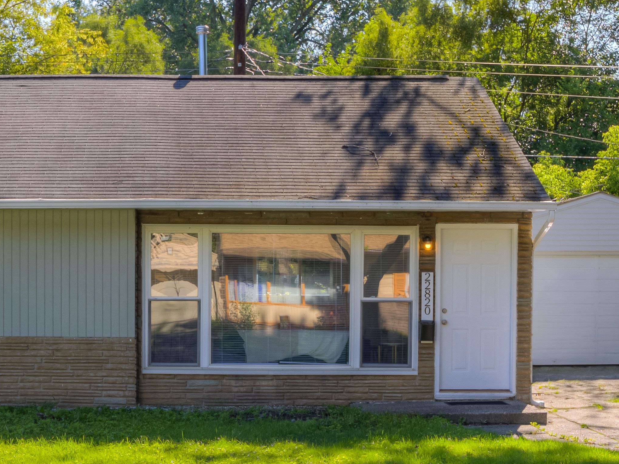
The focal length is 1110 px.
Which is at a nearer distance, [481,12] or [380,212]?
[380,212]

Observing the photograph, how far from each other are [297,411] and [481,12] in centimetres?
2207

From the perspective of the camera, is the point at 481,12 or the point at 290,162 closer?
the point at 290,162

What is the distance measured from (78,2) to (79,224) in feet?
95.6

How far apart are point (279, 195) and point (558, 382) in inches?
322

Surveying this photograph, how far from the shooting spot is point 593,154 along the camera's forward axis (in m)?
39.6

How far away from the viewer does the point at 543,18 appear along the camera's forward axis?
37297mm

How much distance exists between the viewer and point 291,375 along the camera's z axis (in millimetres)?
14513

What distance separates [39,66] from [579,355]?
18.8 metres

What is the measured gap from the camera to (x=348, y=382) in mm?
14595

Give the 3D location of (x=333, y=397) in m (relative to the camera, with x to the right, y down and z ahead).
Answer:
(0.31, 2.17, 14.55)

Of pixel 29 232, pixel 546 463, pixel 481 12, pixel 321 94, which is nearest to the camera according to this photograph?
pixel 546 463

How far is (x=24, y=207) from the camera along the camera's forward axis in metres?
13.9

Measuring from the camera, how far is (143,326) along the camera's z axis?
14.4 metres

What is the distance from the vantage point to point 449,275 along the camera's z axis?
48.7 ft

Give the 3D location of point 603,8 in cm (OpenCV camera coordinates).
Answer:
(1068, -819, 4199)

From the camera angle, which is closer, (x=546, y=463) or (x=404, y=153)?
(x=546, y=463)

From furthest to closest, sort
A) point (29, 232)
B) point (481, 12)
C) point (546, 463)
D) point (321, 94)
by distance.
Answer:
1. point (481, 12)
2. point (321, 94)
3. point (29, 232)
4. point (546, 463)

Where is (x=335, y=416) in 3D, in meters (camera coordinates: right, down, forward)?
(0.31, 2.27, 13.72)

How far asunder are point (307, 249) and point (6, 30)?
855 inches

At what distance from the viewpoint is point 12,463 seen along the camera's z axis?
10.3 metres

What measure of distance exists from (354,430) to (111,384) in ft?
11.1

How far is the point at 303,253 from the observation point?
14681mm
